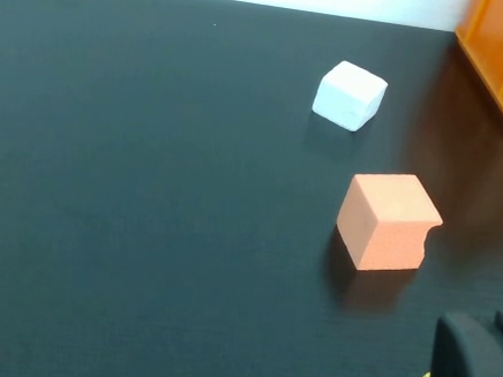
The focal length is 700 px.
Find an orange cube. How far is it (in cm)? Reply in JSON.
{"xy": [388, 215], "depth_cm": 35.8}
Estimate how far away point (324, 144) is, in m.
0.464
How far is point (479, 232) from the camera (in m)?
0.423
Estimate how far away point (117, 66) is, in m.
0.495
